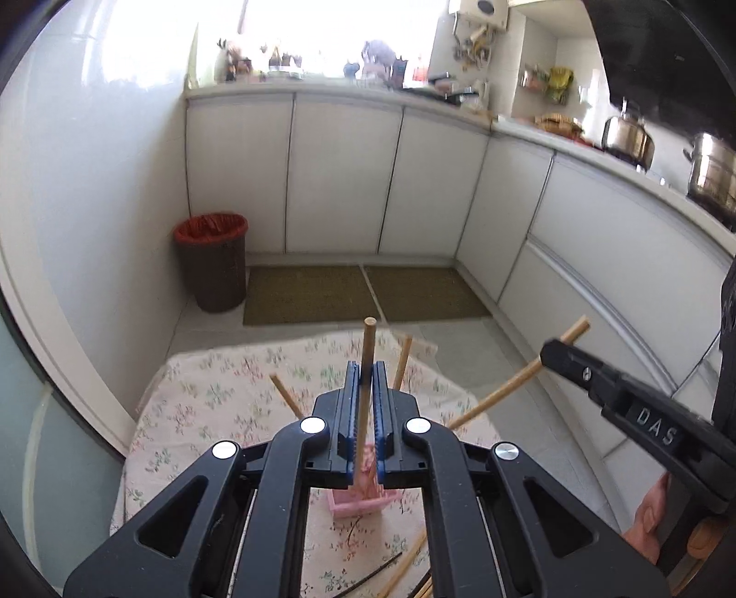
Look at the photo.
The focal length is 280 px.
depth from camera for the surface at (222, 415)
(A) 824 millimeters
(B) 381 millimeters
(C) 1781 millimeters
(B) 381 millimeters
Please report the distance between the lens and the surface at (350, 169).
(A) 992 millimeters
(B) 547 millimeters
(A) 992 millimeters
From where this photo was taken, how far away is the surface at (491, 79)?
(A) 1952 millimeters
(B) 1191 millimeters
(B) 1191 millimeters
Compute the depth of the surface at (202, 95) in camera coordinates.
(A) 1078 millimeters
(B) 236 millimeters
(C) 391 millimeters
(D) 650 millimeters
(D) 650 millimeters
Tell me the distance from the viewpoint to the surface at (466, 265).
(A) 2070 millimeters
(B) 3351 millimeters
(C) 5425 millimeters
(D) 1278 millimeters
(D) 1278 millimeters
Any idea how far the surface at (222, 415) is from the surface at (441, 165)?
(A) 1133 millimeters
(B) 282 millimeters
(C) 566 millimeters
(A) 1133 millimeters
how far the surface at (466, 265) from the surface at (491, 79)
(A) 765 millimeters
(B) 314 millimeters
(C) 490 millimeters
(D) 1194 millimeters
(D) 1194 millimeters
